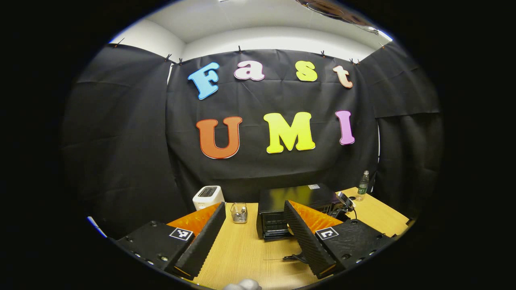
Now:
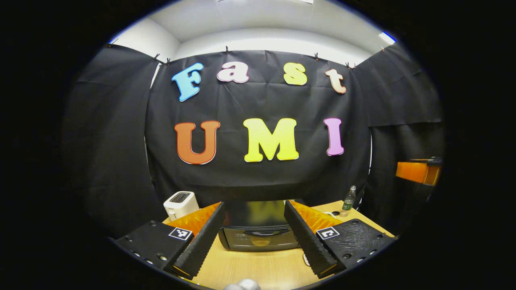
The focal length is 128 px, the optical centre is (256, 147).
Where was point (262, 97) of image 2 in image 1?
[279, 93]
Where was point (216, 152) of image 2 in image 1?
[240, 146]
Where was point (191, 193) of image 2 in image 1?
[217, 187]
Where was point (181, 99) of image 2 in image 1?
[200, 97]
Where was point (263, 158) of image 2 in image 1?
[283, 149]
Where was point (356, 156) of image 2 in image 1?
[366, 144]
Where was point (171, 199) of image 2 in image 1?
[199, 194]
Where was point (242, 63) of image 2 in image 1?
[256, 62]
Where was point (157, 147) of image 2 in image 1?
[178, 144]
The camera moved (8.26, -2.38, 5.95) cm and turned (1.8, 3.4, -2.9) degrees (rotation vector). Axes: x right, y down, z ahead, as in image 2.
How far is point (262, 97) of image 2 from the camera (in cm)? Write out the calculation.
In image 1: (279, 93)
Lens distortion: too large to triangulate
Depth ≈ 70.2 cm
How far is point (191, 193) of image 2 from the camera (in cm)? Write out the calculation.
In image 1: (217, 187)
Lens distortion: too large to triangulate
Depth ≈ 57.7 cm
